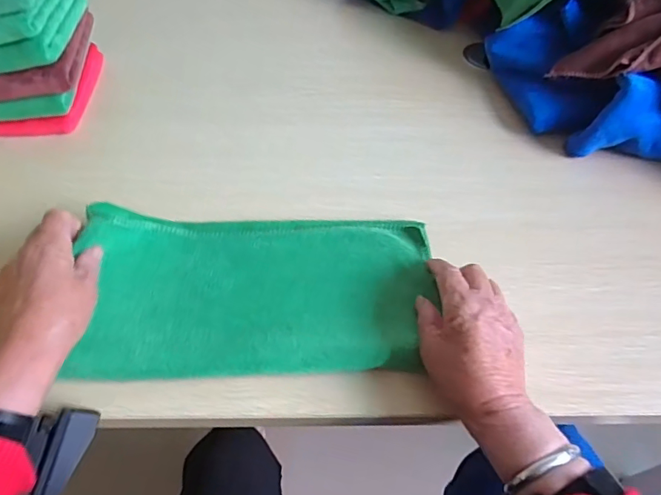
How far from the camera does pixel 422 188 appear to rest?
0.539 metres

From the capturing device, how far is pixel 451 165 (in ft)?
1.829

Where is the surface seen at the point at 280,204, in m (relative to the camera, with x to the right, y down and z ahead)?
(-0.055, -0.047, 0.523)

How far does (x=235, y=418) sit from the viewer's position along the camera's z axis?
377 mm

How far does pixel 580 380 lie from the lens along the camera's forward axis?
409 millimetres

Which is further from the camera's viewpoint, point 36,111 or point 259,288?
point 36,111

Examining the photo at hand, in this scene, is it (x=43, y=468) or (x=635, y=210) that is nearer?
(x=43, y=468)

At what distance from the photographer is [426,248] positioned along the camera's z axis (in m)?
0.460

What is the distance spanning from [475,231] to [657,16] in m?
0.326

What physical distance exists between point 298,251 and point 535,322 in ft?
0.743

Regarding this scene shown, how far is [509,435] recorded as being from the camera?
0.314 meters

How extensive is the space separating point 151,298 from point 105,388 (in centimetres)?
8.5

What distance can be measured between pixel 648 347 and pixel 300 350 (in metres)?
0.305

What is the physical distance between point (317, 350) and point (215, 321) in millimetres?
90

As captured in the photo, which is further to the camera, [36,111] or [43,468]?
[36,111]

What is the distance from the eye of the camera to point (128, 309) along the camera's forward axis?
16.05 inches

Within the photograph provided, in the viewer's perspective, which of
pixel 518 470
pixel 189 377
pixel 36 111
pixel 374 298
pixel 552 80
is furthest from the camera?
pixel 552 80

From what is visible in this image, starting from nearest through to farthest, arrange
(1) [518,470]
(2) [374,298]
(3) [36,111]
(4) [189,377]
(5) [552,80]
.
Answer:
1. (1) [518,470]
2. (4) [189,377]
3. (2) [374,298]
4. (3) [36,111]
5. (5) [552,80]

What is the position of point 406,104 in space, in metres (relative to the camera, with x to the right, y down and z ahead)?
(0.096, -0.181, 0.611)

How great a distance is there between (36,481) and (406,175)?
433 millimetres

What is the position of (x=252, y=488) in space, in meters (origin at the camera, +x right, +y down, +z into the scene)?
(-0.092, 0.285, 0.569)

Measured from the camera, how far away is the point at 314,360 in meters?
0.389

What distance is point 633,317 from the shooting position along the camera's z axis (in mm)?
443
